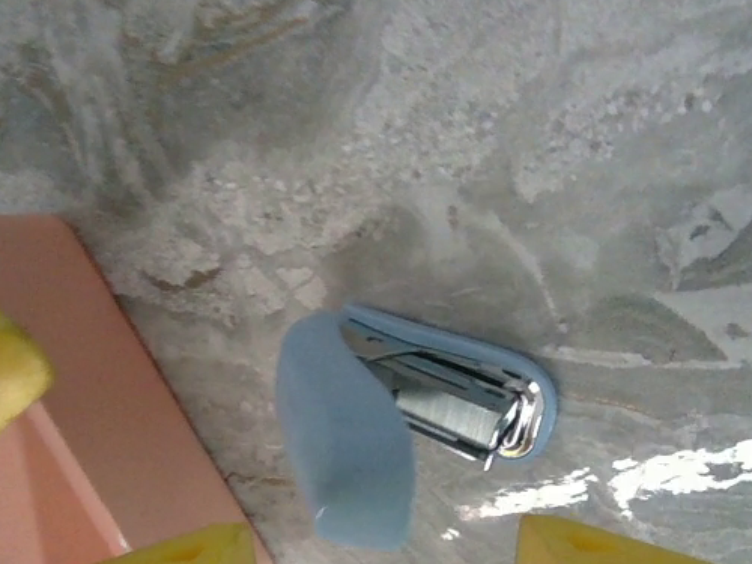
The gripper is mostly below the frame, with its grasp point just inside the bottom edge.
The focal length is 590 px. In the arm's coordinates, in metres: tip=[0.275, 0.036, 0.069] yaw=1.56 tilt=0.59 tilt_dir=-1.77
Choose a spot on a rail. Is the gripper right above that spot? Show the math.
Rail: at (454, 414)
Going straight down, the gripper lands at: (419, 510)
Gap right in the image ≈ -0.011 m (measured parallel to the ground, though from here the point appears right of the landing spot)
Gap up in the image ≈ 0.000 m
Image right, in the arm's axes = (cos(yaw), sin(yaw)) = (cos(1.56), sin(1.56)) = (0.011, 1.000)
Image up, in the arm's axes = (-sin(yaw), cos(yaw)) = (-1.000, 0.011)
Move = gap right × image right + gap up × image up = -0.011 × (0.011, 1.000) + 0.000 × (-1.000, 0.011) = (0.000, -0.011) m
Goal = tip + move = (0.275, 0.036) + (0.000, -0.011) = (0.275, 0.025) m
Length of the move = √(0.000² + (-0.011)²) = 0.011 m
Lined up (within 0.02 m)? 0.011 < 0.02, so yes
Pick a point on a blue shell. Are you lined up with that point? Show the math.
Blue shell: at (345, 442)
Going straight down, the gripper lands at: (419, 510)
Gap right in the image ≈ -0.014 m
Gap up in the image ≈ 0.011 m
Image right, in the arm's axes = (cos(yaw), sin(yaw)) = (cos(1.56), sin(1.56)) = (0.011, 1.000)
Image up, in the arm's axes = (-sin(yaw), cos(yaw)) = (-1.000, 0.011)
Move = gap right × image right + gap up × image up = -0.014 × (0.011, 1.000) + 0.011 × (-1.000, 0.011) = (-0.011, -0.014) m
Goal = tip + move = (0.275, 0.036) + (-0.011, -0.014) = (0.264, 0.022) m
Length of the move = √((-0.011)² + (-0.014)²) = 0.018 m
Lined up (within 0.02 m)? 0.018 < 0.02, so yes
